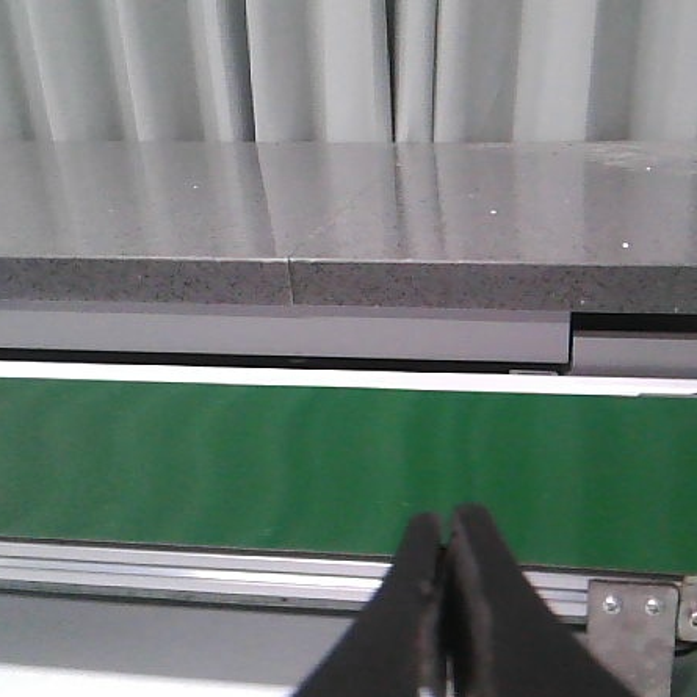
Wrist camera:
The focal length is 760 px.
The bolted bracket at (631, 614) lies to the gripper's right.
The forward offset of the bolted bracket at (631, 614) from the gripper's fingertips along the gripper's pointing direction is 14.6 cm.
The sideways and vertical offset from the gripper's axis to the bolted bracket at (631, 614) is 7.1 cm to the right and 12.7 cm down.
